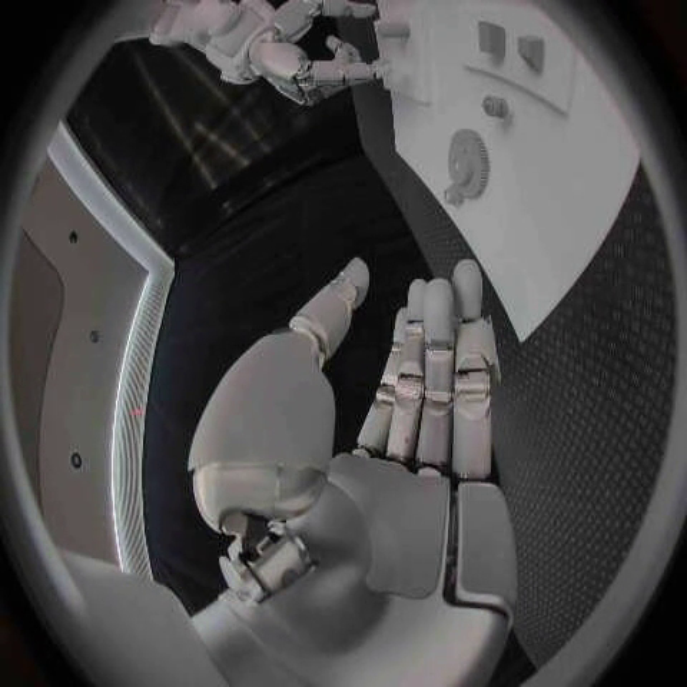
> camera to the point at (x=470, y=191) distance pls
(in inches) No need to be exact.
6 in
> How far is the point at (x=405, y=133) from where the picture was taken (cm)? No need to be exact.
28 cm
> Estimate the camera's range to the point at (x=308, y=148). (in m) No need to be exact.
1.10 m
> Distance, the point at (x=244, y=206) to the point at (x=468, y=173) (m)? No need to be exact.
1.73 m
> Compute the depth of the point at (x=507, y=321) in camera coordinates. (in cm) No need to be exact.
18 cm
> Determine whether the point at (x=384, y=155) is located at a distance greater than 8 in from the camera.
yes
